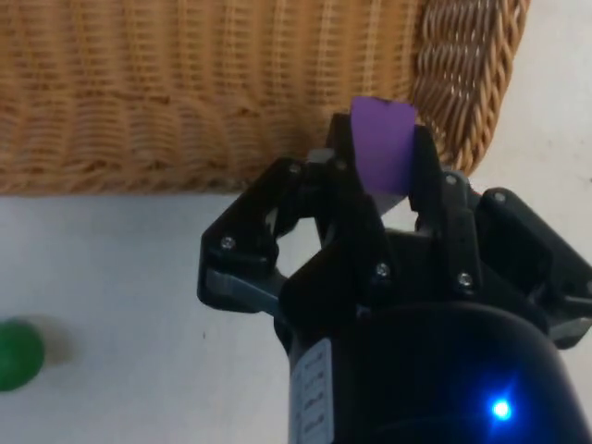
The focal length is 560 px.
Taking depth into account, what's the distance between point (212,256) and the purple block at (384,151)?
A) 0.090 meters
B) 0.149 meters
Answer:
A
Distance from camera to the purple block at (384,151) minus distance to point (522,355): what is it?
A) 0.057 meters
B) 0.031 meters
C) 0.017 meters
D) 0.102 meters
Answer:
D
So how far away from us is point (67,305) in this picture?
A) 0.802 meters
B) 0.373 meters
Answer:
B
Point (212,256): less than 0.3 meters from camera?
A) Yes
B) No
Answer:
A
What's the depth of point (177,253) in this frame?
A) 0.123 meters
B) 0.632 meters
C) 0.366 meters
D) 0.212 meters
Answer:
C
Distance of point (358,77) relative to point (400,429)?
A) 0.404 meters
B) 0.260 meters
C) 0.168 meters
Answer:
B
